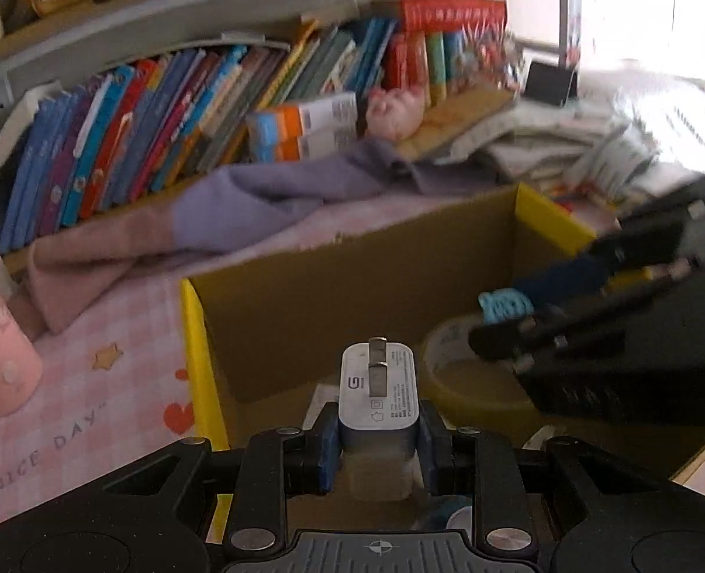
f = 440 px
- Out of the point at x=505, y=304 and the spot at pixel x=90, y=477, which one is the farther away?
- I think the spot at pixel x=90, y=477.
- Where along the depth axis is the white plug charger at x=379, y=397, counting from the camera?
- The camera is 12.4 cm from the white plug charger at x=379, y=397.
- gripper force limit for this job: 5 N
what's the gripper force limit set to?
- it's set to 5 N
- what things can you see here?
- there's a plug charger, an open cardboard box, a roll of tape, a checked tablecloth, some fabric, a row of books, a pink pig figure and black gripper parts.
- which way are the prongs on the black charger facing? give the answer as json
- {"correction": "the charger is white, not black", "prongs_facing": "up"}
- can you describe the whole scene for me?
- a gripper is holding a small plug over an open box that sits on a pink checked cloth. behind it there's a bunched-up piece of fabric and a shelf lined with colourful books. another dark robotic gripper reaches in from the right.
